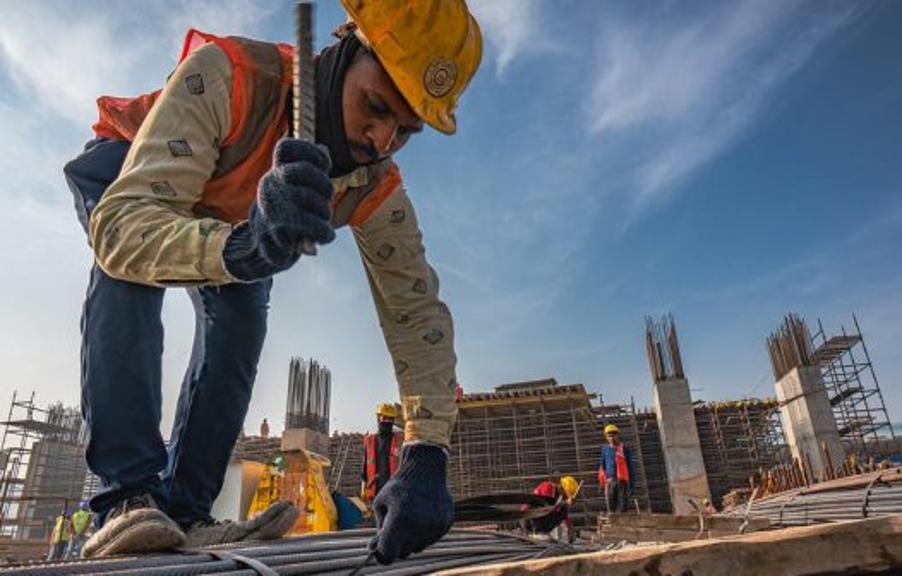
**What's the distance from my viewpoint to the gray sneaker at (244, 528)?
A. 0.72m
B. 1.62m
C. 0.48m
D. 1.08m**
B

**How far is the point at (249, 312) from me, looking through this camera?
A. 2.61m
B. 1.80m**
B

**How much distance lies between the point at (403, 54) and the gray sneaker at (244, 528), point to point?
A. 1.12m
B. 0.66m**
A

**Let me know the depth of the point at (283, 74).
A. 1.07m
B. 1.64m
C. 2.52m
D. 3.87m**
B

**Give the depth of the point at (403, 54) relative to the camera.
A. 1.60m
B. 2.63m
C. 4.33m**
A

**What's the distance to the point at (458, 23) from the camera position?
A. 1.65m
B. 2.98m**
A

